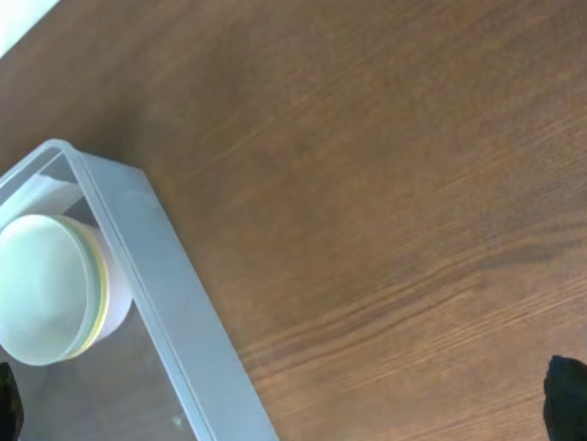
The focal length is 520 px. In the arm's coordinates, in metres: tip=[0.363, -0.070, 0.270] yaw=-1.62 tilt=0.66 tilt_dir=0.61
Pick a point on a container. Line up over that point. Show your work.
Container: at (148, 419)
Where the gripper would land: (450, 283)
Offset right in the image ≈ -0.251 m
Offset up in the image ≈ -0.128 m
Image right, in the arm's axes = (cos(yaw), sin(yaw)) = (cos(-1.62), sin(-1.62)) = (-0.049, -0.999)
Image up, in the arm's axes = (-sin(yaw), cos(yaw)) = (0.999, -0.049)
Move = offset right × image right + offset up × image up = -0.251 × (-0.049, -0.999) + (-0.128) × (0.999, -0.049) = (-0.116, 0.257) m
Goal = tip + move = (0.363, -0.070) + (-0.116, 0.257) = (0.247, 0.187) m
Length of the move = √((-0.116)² + 0.257²) = 0.282 m
Lined up already (within 0.02 m)? 0.282 ≥ 0.02, so no
